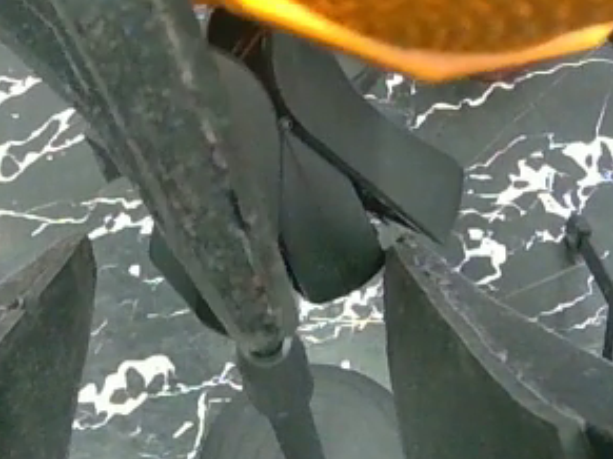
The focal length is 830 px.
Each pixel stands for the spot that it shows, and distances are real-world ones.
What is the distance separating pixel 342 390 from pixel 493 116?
0.19m

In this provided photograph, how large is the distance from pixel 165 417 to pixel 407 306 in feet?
1.06

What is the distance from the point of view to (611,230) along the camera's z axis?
47.1cm

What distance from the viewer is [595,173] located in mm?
485

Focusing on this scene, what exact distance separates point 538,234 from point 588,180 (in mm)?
47

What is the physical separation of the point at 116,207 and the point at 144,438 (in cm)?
13.2

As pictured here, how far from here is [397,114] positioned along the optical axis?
1.644ft

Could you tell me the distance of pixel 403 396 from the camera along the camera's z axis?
13.5cm

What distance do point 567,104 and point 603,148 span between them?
1.34 inches

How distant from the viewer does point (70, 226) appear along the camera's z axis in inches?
18.56

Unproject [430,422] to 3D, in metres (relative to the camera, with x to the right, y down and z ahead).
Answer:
(0.016, 0.026, 0.116)

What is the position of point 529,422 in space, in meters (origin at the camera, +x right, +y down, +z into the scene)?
(0.020, 0.017, 0.077)

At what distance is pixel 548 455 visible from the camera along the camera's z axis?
73 mm

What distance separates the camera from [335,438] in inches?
16.76

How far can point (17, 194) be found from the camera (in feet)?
1.57

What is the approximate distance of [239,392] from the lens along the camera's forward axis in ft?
1.43

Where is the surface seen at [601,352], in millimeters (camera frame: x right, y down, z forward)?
(151, 62, 444)
